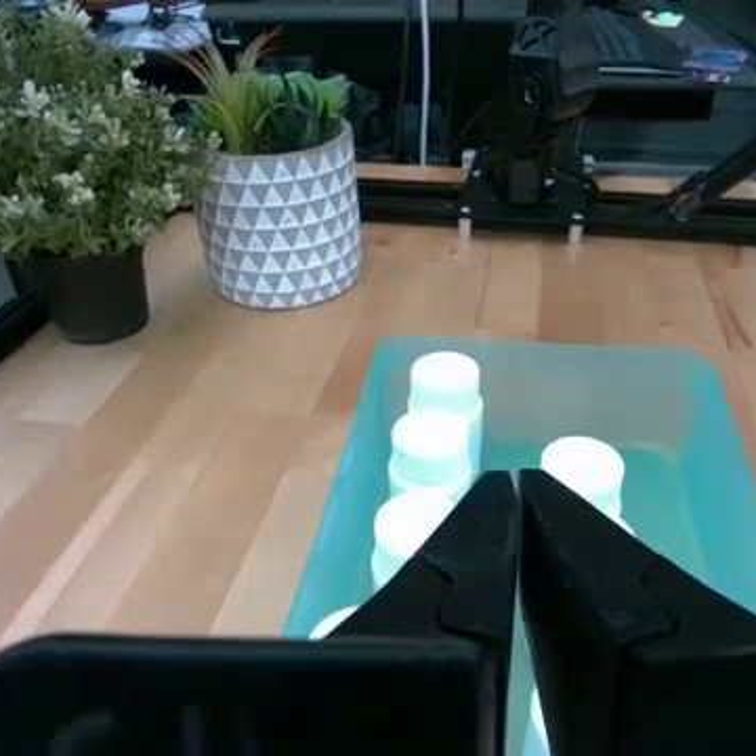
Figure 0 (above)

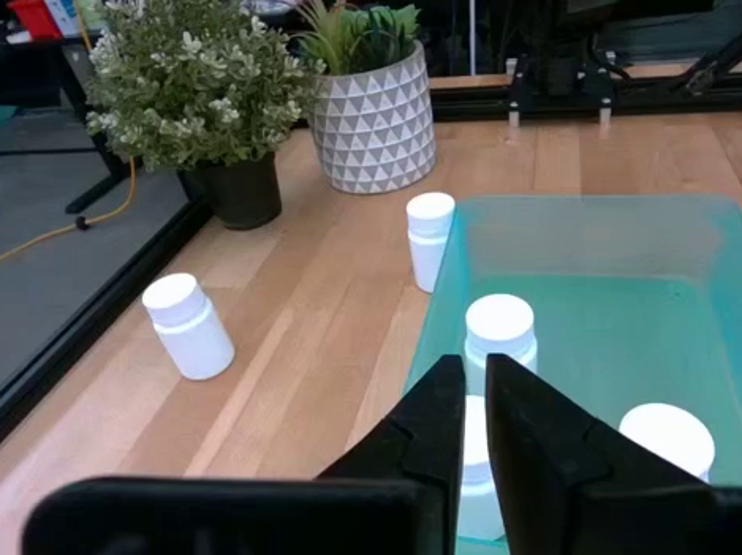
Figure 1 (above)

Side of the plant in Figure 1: left.
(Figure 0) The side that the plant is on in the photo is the left.
